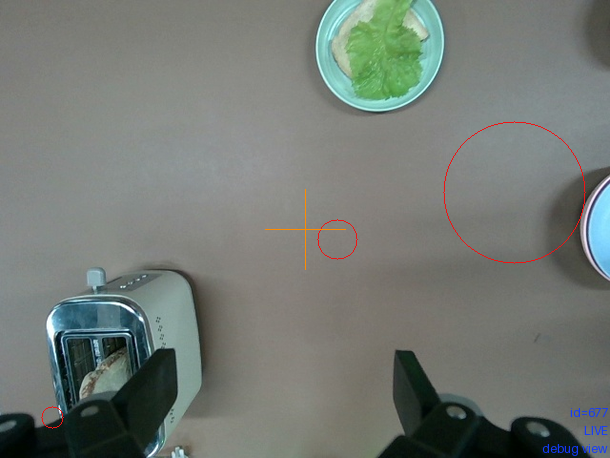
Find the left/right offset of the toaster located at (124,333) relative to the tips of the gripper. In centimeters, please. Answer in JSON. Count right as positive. {"right_cm": -23.9}
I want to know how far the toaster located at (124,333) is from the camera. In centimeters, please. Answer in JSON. {"answer_cm": 49.7}
